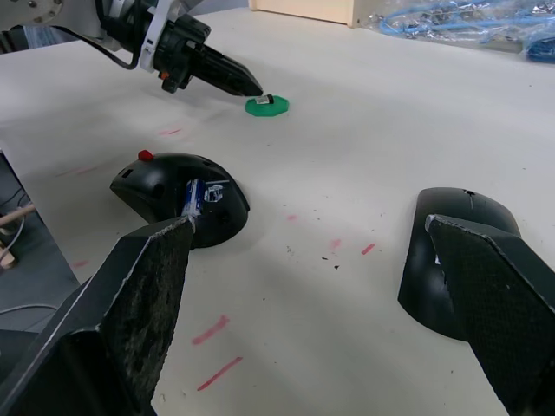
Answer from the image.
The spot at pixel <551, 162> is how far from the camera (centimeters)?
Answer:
approx. 25.6 centimeters
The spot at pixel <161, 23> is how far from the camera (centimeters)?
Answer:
approx. 28.4 centimeters
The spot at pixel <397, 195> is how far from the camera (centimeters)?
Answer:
approx. 23.5 centimeters
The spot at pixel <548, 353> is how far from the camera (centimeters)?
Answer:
approx. 5.8 centimeters
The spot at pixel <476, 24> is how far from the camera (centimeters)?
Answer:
approx. 49.4 centimeters
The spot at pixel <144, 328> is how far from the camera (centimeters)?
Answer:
approx. 6.7 centimeters
